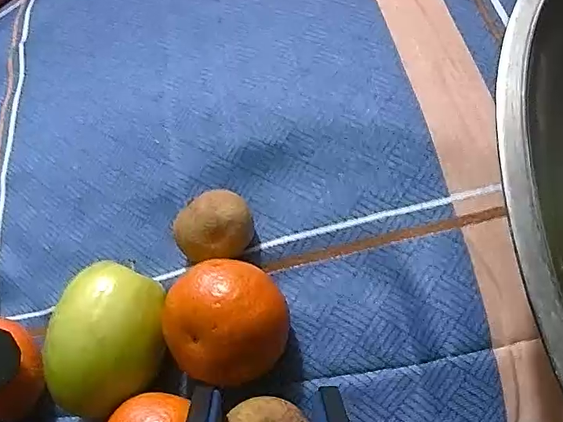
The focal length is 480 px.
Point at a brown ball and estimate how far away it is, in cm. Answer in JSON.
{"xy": [216, 225], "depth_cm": 14.4}
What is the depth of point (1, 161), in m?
0.221
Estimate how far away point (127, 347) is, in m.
0.135
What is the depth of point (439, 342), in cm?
13.0
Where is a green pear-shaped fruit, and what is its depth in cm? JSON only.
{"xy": [103, 339], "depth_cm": 13.3}
